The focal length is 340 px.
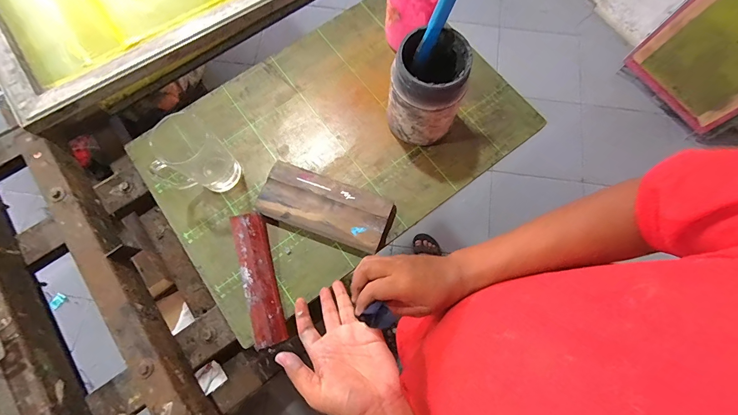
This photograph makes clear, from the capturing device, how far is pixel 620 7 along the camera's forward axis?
1.652m

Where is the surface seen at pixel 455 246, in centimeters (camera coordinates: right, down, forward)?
(36.6, 16.7, 144.8)

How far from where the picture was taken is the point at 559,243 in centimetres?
35.9

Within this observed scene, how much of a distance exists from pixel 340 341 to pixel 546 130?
165.3 cm

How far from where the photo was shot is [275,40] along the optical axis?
1.614 m

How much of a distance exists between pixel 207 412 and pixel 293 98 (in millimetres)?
495

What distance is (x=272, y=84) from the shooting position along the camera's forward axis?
60.2 centimetres

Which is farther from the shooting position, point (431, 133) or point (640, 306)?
point (431, 133)

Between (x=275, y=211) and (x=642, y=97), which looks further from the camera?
(x=642, y=97)

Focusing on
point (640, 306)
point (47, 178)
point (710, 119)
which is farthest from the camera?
point (710, 119)

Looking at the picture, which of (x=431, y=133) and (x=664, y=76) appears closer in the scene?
(x=431, y=133)

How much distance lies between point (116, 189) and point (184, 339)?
0.280 m

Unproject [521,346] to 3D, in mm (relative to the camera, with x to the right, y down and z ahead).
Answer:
(128, 117, 285)

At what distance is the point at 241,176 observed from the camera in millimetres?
558

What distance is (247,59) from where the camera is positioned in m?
1.565

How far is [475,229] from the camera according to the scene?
1489mm

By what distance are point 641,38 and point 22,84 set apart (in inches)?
88.43

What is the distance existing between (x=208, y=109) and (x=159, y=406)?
45.0 cm

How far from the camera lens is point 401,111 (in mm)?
496

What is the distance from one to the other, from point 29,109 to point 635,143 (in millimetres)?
2062

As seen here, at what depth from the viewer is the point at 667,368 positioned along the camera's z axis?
0.612 ft

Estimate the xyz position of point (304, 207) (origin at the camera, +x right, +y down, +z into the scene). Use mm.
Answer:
(-99, 0, 524)

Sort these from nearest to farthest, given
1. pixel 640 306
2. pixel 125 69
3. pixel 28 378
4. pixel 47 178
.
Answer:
1. pixel 640 306
2. pixel 28 378
3. pixel 47 178
4. pixel 125 69
